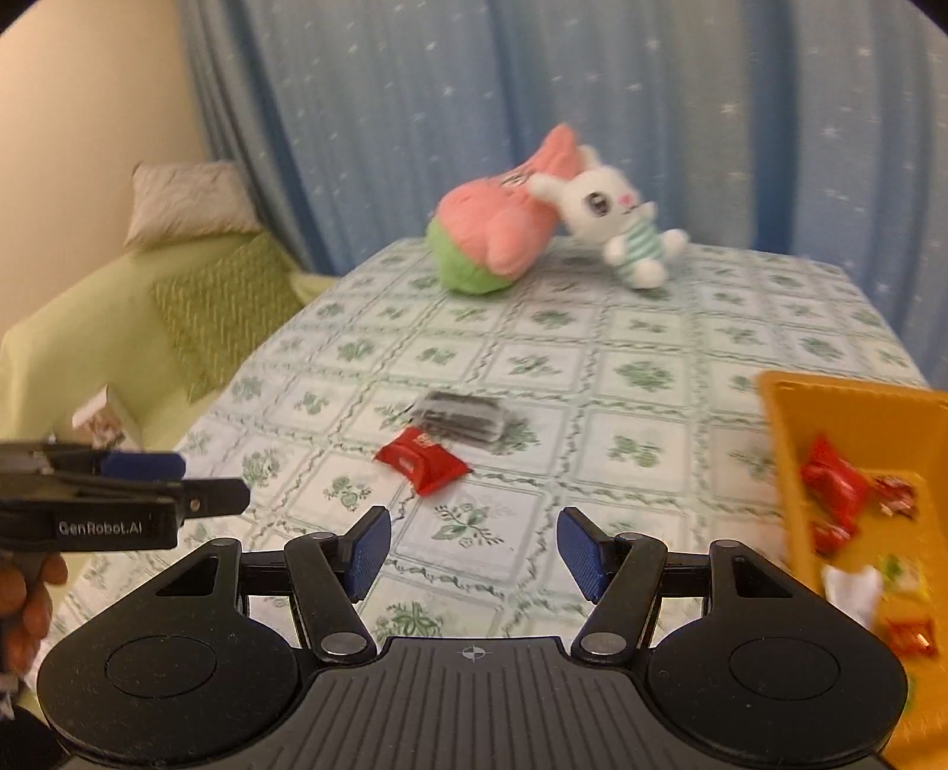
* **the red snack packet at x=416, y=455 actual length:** 49 mm
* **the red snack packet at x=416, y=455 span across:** 34 mm
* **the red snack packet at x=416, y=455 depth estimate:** 311 mm
